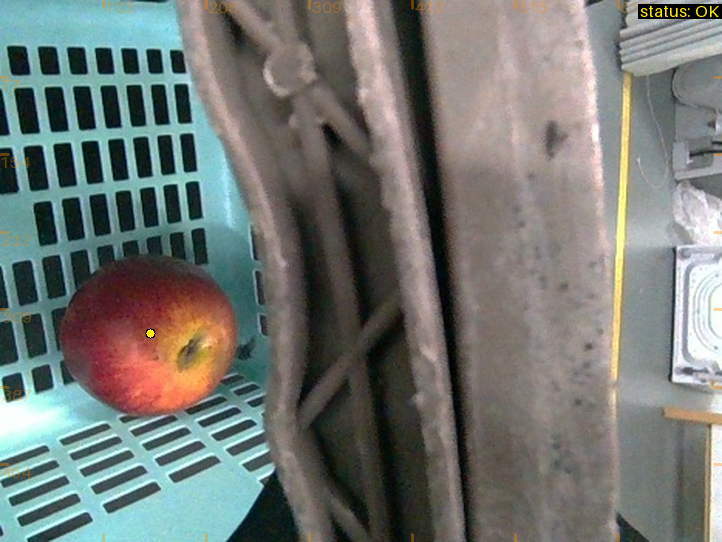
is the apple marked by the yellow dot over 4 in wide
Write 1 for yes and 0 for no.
0

